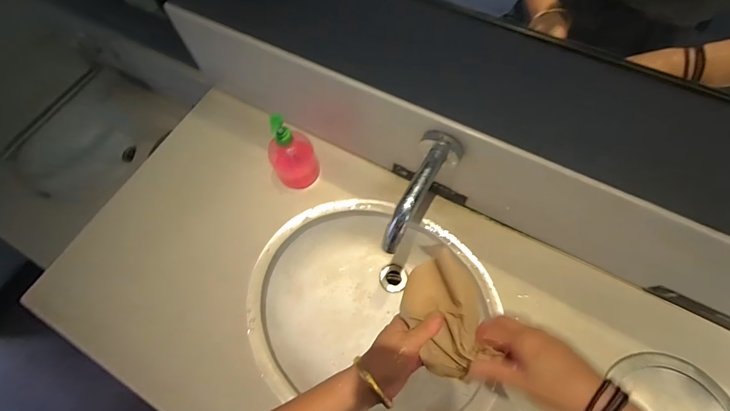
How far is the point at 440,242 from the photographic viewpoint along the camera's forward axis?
0.62 meters

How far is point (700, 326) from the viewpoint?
0.54m

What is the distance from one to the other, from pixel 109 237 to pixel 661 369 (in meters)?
0.99

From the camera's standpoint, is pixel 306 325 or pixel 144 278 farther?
pixel 144 278

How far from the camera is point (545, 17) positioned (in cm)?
55.2

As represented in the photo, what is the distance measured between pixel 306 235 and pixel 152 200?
1.093 ft

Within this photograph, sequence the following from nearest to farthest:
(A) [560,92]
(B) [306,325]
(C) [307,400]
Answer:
1. (C) [307,400]
2. (A) [560,92]
3. (B) [306,325]

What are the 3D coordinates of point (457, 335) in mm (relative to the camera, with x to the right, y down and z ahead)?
(103, 144, 371)

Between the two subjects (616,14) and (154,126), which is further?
(154,126)

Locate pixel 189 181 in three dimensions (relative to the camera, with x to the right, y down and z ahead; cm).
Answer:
(-41.4, -5.6, 78.7)

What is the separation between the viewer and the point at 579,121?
46.1 cm

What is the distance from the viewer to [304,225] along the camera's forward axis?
2.063 feet

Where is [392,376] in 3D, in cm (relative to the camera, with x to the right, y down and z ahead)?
(2.9, 17.9, 34.9)

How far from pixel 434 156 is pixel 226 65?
50.2cm

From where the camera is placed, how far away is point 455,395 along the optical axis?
0.57 m

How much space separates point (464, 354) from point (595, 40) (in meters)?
0.73

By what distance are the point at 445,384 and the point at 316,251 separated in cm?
34.3

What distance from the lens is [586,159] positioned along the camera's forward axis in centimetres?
46.9

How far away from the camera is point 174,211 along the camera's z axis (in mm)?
756

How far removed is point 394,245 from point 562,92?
0.32 meters

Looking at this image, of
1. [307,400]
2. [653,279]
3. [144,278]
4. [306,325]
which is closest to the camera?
[307,400]

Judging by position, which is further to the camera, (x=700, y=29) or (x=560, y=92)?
(x=700, y=29)

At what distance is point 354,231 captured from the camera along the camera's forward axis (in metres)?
0.73
